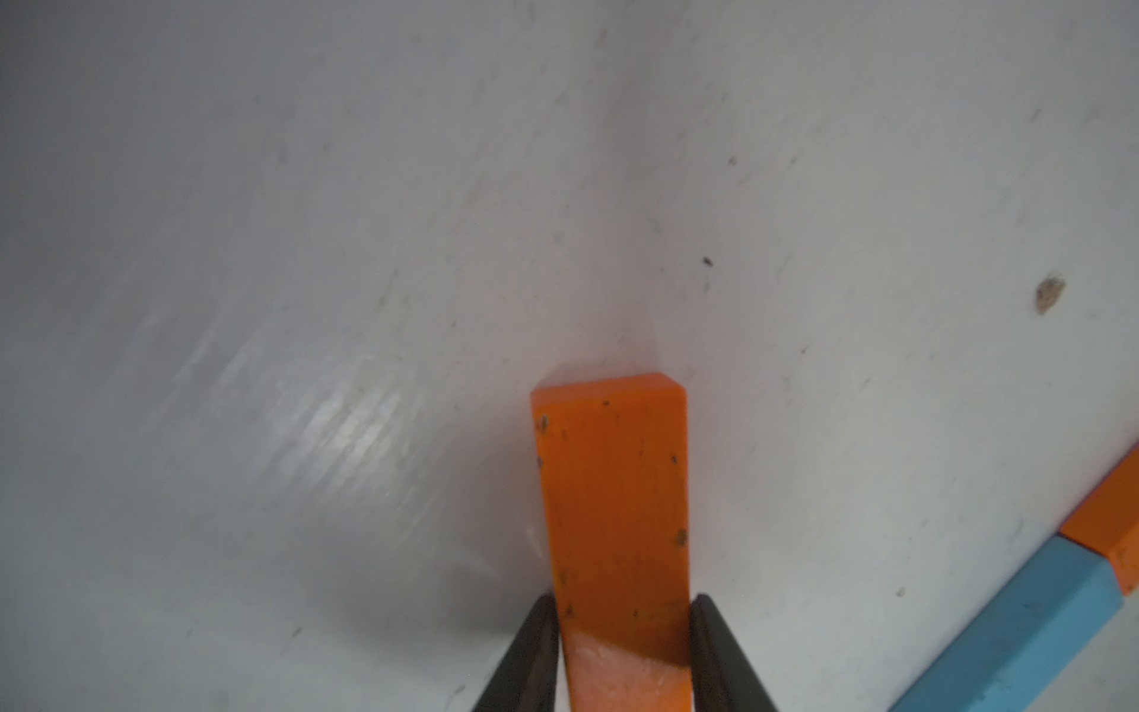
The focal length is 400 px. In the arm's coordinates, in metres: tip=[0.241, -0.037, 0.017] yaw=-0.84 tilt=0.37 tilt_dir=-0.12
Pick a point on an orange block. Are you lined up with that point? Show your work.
Orange block: pixel (611, 428)
Where the gripper would land: (600, 603)
Error right in the picture ≈ -0.003 m
Error up in the picture ≈ 0.047 m
Picture right, in the arm's axes = (cos(yaw), sin(yaw)) = (cos(-0.84), sin(-0.84)) = (0.667, -0.745)
Picture up, in the arm's axes = (-sin(yaw), cos(yaw)) = (0.745, 0.667)
Move = error right * picture right + error up * picture up = -0.003 * (0.667, -0.745) + 0.047 * (0.745, 0.667) = (0.033, 0.034) m
New position = tip + move = (0.241, -0.037) + (0.033, 0.034) = (0.274, -0.003) m
Distance to move = sqrt(0.033^2 + 0.034^2) = 0.047 m
Lined up (within 0.02 m)? 0.047 >= 0.02, so no
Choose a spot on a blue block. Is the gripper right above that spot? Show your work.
Blue block: pixel (1062, 597)
Where the gripper would land: (600, 603)
Error right in the picture ≈ 0.153 m
Error up in the picture ≈ -0.024 m
Picture right, in the arm's axes = (cos(yaw), sin(yaw)) = (cos(-0.84), sin(-0.84)) = (0.667, -0.745)
Picture up, in the arm's axes = (-sin(yaw), cos(yaw)) = (0.745, 0.667)
Move = error right * picture right + error up * picture up = 0.153 * (0.667, -0.745) + (-0.024) * (0.745, 0.667) = (0.084, -0.130) m
New position = tip + move = (0.241, -0.037) + (0.084, -0.130) = (0.325, -0.167) m
Distance to move = sqrt(0.084^2 + (-0.130)^2) = 0.155 m
Lined up (within 0.02 m)? 0.155 >= 0.02, so no
